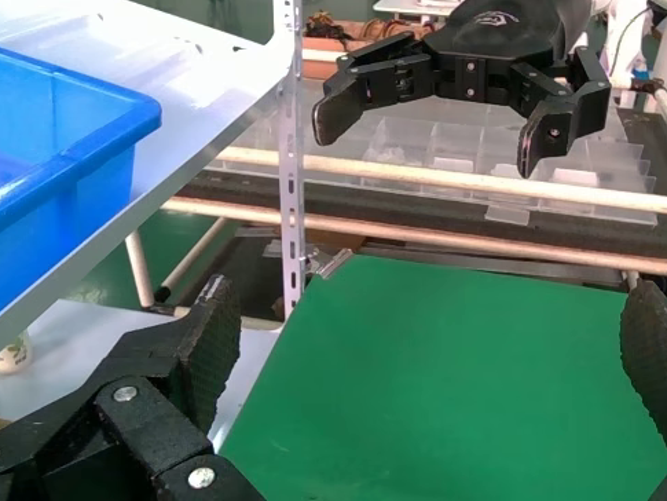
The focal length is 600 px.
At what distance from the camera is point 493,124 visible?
121.9cm

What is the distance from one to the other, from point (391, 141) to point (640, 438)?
28.71 inches

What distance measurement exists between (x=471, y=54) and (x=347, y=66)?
0.217 feet

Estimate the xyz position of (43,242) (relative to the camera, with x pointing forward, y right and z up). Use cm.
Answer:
(31.4, -14.2, 0.4)

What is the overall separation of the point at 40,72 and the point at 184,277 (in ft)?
4.406

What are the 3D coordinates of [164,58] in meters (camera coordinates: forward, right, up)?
(0.619, -0.165, 0.190)

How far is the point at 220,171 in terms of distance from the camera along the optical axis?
44.27 inches

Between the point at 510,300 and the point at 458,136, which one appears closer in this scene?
the point at 510,300

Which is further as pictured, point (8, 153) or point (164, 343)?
point (8, 153)

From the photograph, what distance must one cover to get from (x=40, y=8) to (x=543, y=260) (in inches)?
31.37

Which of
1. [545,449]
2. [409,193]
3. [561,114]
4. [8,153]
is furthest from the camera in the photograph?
[409,193]

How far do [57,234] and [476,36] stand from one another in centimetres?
24.4

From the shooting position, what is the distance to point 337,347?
27.77 inches

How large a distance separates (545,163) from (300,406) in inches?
26.96

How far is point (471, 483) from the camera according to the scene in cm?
54.6

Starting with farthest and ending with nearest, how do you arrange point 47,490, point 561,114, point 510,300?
1. point 510,300
2. point 561,114
3. point 47,490

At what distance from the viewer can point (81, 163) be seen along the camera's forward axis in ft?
1.012

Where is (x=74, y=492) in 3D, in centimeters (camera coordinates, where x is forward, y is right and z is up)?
(10.4, -4.3, -4.1)

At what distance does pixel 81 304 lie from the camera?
36.15 inches

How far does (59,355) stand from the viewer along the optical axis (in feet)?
2.705

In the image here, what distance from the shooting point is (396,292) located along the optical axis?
789mm

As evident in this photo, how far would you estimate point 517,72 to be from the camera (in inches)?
12.07

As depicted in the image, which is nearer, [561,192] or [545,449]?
[545,449]
